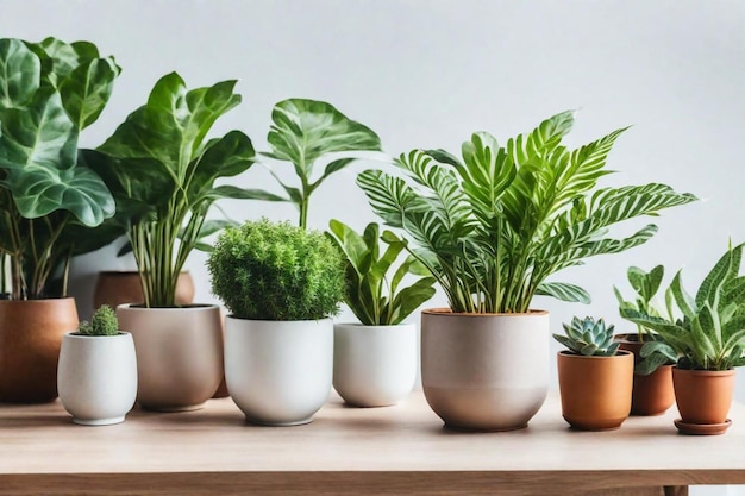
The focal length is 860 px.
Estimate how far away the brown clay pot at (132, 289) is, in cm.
141.6
